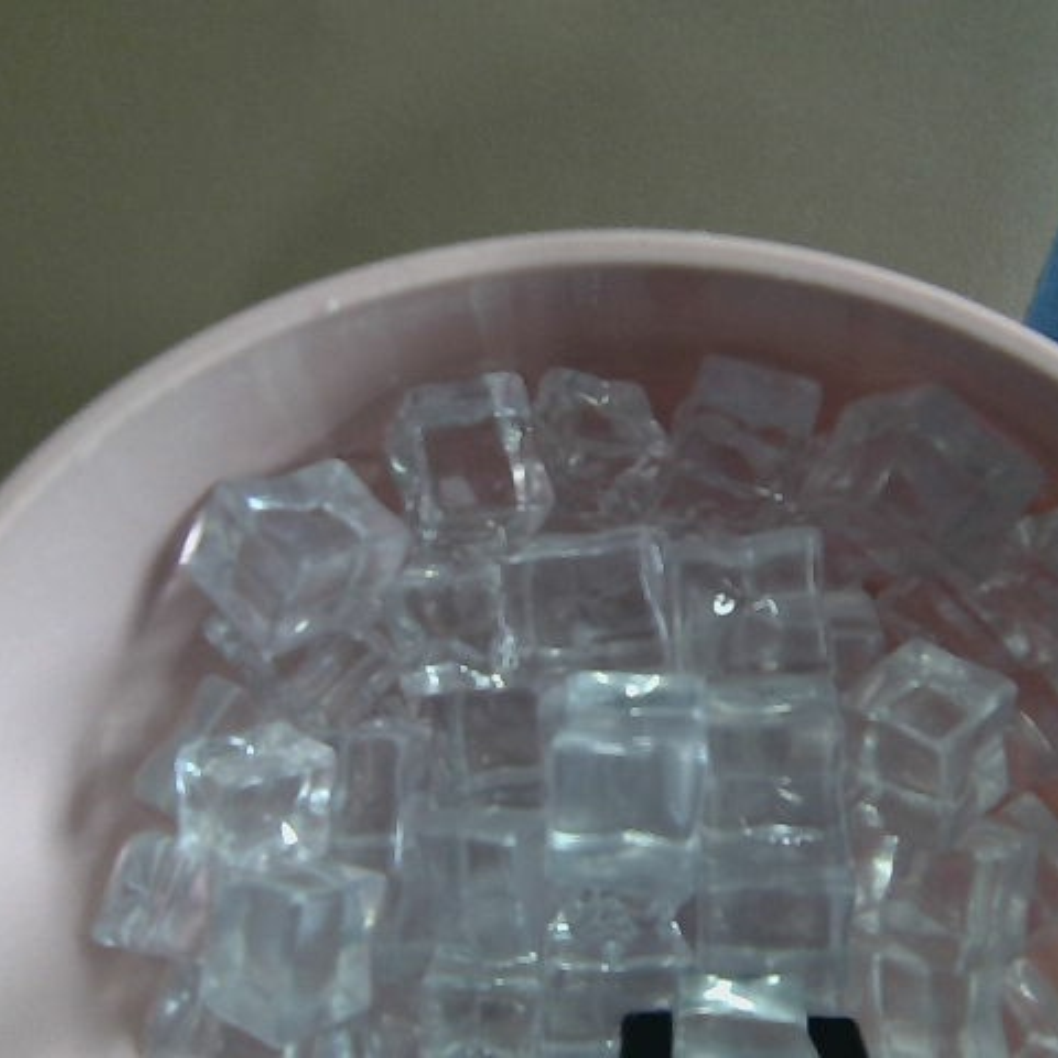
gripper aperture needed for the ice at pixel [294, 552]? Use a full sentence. The ice at pixel [294, 552] is approximately 3 centimetres in width.
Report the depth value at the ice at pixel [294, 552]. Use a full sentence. The camera is separated from the ice at pixel [294, 552] by 15 centimetres.
